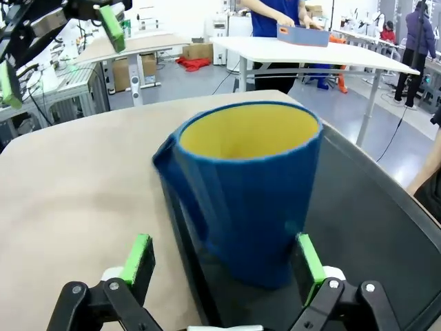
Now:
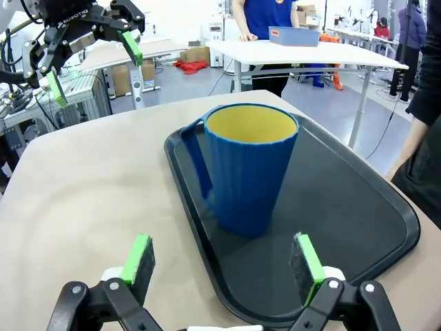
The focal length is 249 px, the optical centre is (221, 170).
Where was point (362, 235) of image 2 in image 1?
[397, 278]
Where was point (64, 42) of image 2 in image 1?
[25, 22]
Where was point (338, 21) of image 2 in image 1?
[344, 23]
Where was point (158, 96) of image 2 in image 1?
[159, 92]
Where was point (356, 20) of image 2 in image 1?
[362, 23]
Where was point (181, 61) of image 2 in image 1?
[183, 58]
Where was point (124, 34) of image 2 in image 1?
[102, 9]
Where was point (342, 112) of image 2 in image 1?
[347, 115]
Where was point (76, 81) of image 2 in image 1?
[72, 75]
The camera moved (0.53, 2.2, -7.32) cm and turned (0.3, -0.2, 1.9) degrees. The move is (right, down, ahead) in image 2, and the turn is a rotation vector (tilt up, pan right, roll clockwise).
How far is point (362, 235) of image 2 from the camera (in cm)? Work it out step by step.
Match in image 1: (397, 278)
Lens distortion: too large to triangulate
Depth by eye ~ 24.6 cm
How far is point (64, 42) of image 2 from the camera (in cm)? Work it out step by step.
Match in image 1: (25, 22)
Lens distortion: too large to triangulate
Depth by eye ~ 21.2 cm
